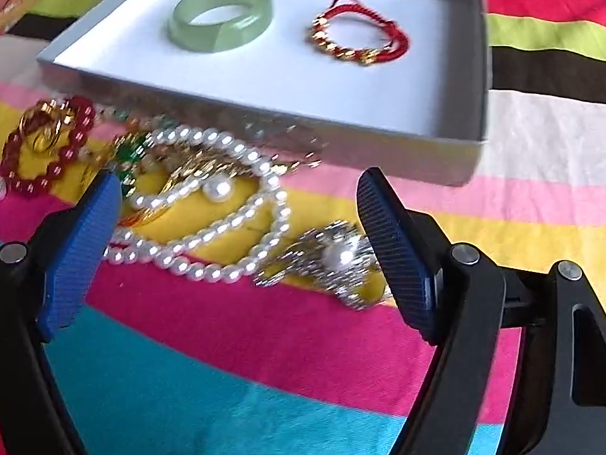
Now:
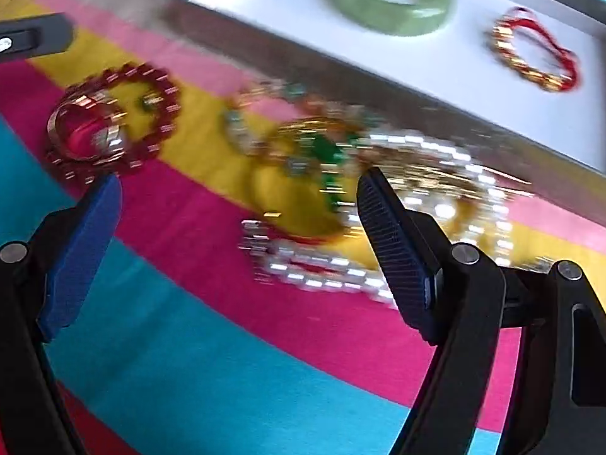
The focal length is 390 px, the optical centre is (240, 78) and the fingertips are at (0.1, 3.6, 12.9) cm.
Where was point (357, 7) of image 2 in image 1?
[181, 36]
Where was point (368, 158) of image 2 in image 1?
[160, 154]
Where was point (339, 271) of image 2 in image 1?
[133, 245]
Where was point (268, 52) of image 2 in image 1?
[105, 90]
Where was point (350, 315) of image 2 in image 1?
[144, 280]
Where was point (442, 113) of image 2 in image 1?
[227, 111]
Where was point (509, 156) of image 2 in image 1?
[299, 134]
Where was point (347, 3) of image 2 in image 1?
[175, 34]
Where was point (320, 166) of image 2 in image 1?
[121, 165]
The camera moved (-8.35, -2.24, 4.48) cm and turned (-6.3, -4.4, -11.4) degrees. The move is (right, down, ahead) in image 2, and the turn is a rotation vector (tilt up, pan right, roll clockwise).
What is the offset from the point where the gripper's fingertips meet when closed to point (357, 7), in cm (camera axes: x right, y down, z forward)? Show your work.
In image 1: (181, 36)
Lens distortion: small
With the camera's turn undone = (181, 36) rotated by (6.3, 4.4, 11.4) degrees = (224, -15)
Disparity in x = 224 - 357 = -133 px
Pixels from centre = 224 - 240 = -16 px
Depth = (focal length · move right - pixels from centre · move ahead) / disparity = (390 · (-8.35) - (-16) · 4.48) / (-133) = (-3256.5 - (-71.68)) / (-133) = -3184.82 / (-133) = 23.9 cm
Right of the camera ≈ 7.5 cm
Down from the camera ≈ -4.5 cm
Offset = (right, down, depth) - fingertips = (7.5, -4.5, 23.9) - (0.1, 3.6, 12.9) = (7.4, -8.1, 11.0) cm
Is that point where the fingertips would close? no
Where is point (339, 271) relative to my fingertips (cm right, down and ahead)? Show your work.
In image 1: (133, 245)
Lens distortion: too large to triangulate
Estimated depth ≈ 12.6 cm
Right of the camera ≈ 3.6 cm
Down from the camera ≈ 7.0 cm
Offset = (right, down, depth) - fingertips = (3.6, 7.0, 12.6) - (0.1, 3.6, 12.9) = (3.5, 3.4, -0.3) cm
Is that point where the fingertips would close? no
